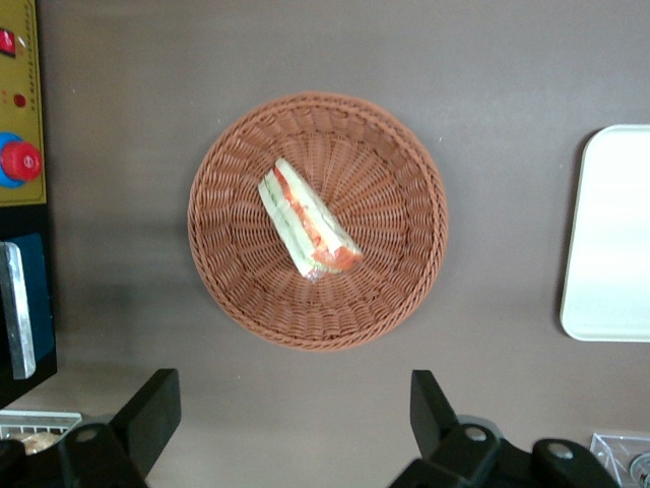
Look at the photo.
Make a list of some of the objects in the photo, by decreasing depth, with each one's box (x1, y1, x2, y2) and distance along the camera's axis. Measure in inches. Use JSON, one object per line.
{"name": "white plastic basket", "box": [0, 410, 82, 439], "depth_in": 22.4}
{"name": "clear plastic container", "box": [590, 433, 650, 488], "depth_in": 21.4}
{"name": "white tray", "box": [561, 125, 650, 342], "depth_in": 19.7}
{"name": "brown wicker basket", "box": [188, 93, 447, 351], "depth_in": 18.6}
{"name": "black and yellow machine", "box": [0, 0, 57, 408], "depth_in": 17.5}
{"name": "wrapped sandwich", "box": [258, 159, 363, 281], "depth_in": 15.3}

